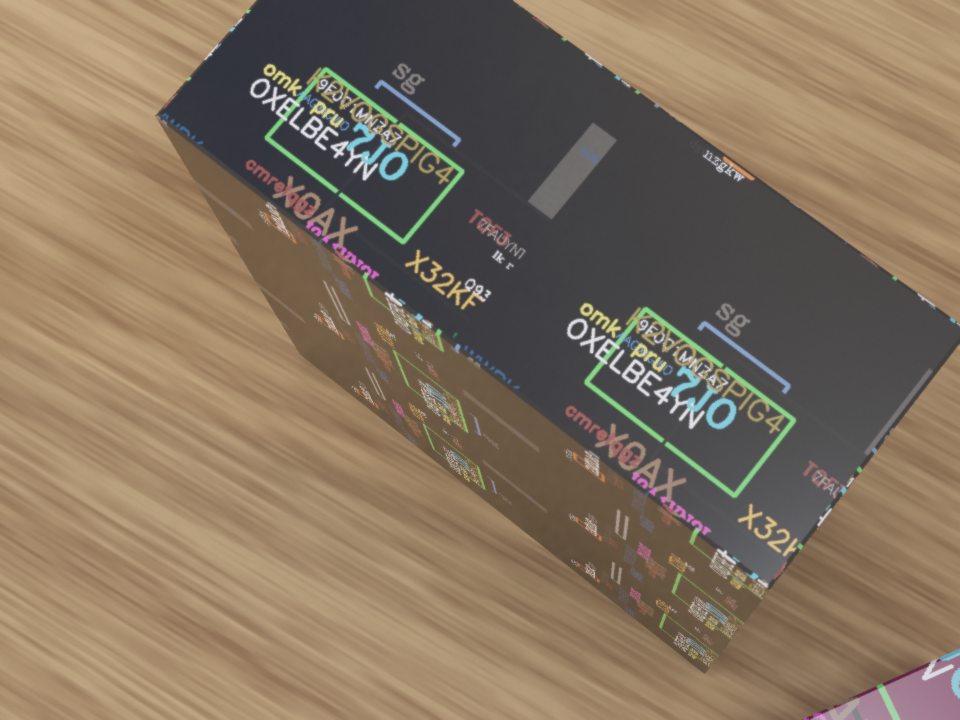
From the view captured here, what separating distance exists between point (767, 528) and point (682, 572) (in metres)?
0.056

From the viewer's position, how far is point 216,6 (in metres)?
0.600

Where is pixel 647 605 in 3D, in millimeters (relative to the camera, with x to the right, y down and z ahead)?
(44, 64, 499)

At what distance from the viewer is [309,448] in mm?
565

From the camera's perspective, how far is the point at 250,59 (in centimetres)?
38.0

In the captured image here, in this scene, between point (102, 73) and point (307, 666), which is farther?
point (102, 73)

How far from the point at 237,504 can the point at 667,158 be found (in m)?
0.234

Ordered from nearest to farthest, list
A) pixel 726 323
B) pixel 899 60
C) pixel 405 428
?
pixel 726 323, pixel 405 428, pixel 899 60

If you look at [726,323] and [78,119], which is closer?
[726,323]

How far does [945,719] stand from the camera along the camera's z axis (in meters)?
0.447

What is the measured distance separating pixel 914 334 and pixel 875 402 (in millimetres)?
15

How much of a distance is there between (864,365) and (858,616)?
0.663 ft

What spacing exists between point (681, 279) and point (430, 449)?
0.190m

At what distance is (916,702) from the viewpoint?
44.8cm

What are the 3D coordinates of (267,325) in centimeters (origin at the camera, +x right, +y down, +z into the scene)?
(-6.4, -1.0, 57.4)

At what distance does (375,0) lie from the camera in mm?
382

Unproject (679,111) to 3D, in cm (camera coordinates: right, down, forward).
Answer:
(6.1, -7.6, 58.3)

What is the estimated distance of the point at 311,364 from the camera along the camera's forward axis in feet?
1.872

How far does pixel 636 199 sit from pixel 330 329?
0.124 meters

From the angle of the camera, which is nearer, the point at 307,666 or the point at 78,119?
the point at 307,666

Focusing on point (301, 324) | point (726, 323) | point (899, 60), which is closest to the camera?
point (726, 323)

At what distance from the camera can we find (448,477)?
1.838ft

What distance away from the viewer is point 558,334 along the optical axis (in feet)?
1.193
